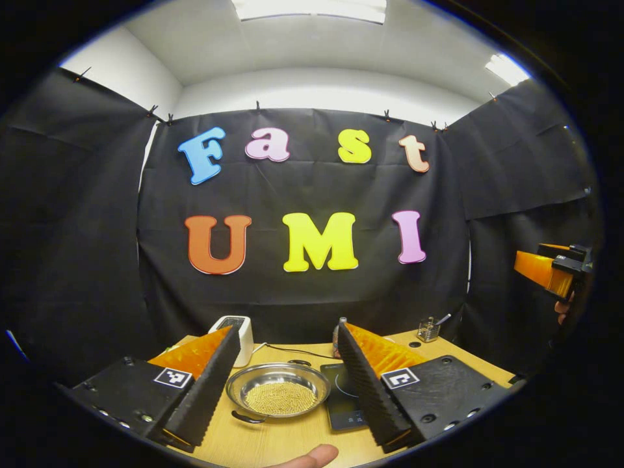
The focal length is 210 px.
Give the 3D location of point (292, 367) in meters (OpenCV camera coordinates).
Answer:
(-0.045, 0.429, 0.473)

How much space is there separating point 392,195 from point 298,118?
2.316 feet

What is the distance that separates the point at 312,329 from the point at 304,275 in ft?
0.955

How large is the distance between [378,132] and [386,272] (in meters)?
0.940

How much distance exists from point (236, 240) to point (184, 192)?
0.376 m

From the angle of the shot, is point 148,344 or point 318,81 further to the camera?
point 318,81

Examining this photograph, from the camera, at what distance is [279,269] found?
0.893 m

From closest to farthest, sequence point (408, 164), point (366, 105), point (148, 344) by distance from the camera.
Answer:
point (148, 344) < point (408, 164) < point (366, 105)

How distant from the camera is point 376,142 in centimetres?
108.8

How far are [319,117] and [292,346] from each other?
132.6 centimetres

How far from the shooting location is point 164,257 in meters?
0.780

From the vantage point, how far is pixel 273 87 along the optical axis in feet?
4.540

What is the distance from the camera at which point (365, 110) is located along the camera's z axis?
1321mm

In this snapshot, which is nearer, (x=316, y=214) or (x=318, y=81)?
(x=316, y=214)

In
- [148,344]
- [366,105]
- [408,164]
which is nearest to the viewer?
[148,344]

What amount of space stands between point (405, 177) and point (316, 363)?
109.1 centimetres

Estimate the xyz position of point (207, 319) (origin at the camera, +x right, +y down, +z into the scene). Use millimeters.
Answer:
(-469, 446, 787)

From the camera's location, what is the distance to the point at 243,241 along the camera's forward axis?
87.9cm

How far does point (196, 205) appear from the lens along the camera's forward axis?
851mm

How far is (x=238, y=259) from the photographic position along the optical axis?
0.865 metres

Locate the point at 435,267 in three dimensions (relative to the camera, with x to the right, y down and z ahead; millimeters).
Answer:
(640, 190, 926)

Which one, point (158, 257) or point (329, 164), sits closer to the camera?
point (158, 257)

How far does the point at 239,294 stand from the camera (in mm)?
838
